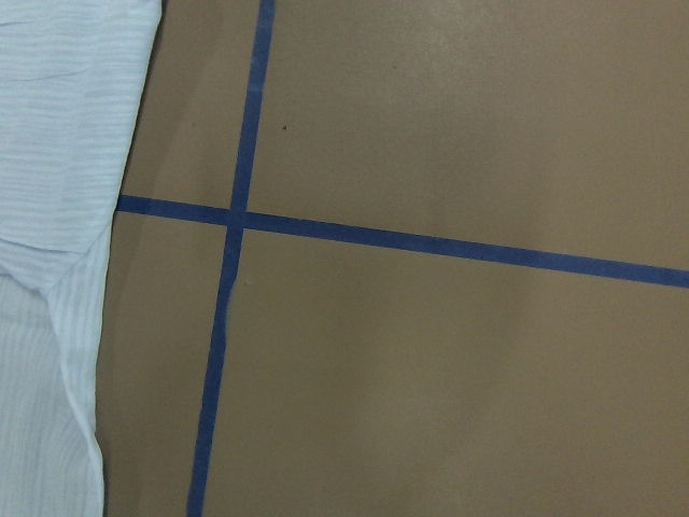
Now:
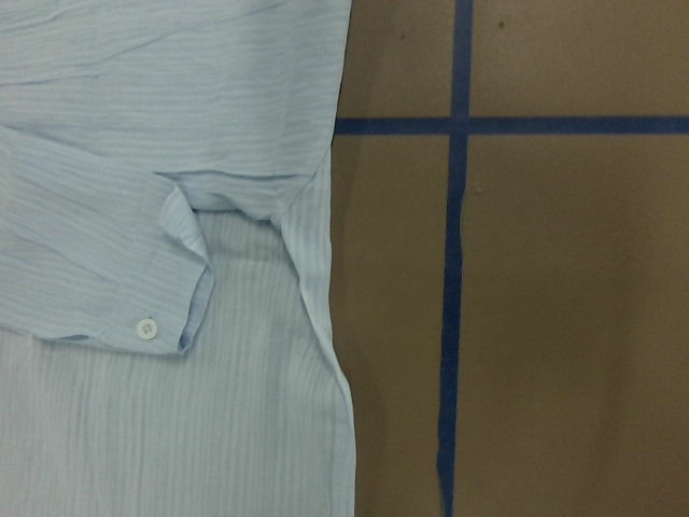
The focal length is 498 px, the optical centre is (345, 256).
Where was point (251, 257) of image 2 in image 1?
[22, 323]
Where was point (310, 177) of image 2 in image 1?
[83, 254]
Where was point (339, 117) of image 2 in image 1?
[124, 195]
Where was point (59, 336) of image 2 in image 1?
out of view
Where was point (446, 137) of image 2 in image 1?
[223, 227]
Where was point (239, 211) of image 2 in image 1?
[12, 277]
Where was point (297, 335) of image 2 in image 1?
[59, 406]
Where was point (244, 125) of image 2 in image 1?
[26, 191]
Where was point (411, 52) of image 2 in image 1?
[199, 141]
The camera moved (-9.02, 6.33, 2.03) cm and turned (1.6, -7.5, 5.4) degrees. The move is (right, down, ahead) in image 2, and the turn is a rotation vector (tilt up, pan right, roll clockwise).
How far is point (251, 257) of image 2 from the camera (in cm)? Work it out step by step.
Match in image 1: (22, 323)
Lens distortion: small
Corrected for the turn = (22, 323) rotated by (-1.6, 7.5, -5.4) degrees = (114, 357)
Parallax in x = 114 − 251 = -137 px
Pixels from centre = 114 − 345 = -231 px
Depth = (focal length × move right − pixels from centre × move ahead) ÷ parallax = (498 × (-9.02) − (-231) × 2.03) ÷ (-137) = (-4491.96 − (-468.93)) ÷ (-137) = -4023.03 ÷ (-137) = 29.4 cm
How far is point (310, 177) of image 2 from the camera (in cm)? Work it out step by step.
Match in image 1: (83, 254)
Lens distortion: small
Corrected for the turn = (83, 254) rotated by (-1.6, 7.5, -5.4) degrees = (163, 288)
Parallax in x = 163 − 310 = -147 px
Pixels from centre = 163 − 345 = -182 px
Depth = (focal length × move right − pixels from centre × move ahead) ÷ parallax = (498 × (-9.02) − (-182) × 2.03) ÷ (-147) = (-4491.96 − (-369.46)) ÷ (-147) = -4122.5 ÷ (-147) = 28.0 cm
